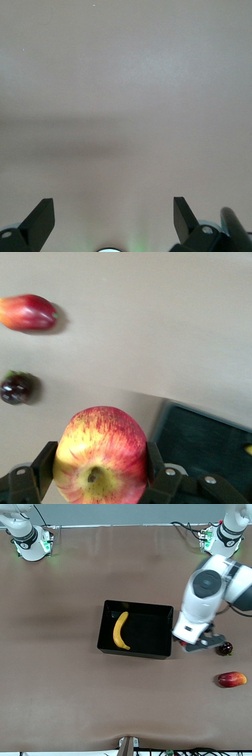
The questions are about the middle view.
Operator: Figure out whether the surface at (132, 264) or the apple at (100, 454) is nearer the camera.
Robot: The apple at (100, 454)
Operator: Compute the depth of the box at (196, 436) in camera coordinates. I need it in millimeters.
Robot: 388 millimetres
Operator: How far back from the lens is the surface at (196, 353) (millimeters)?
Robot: 379 millimetres
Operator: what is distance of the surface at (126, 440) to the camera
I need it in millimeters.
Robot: 133 millimetres
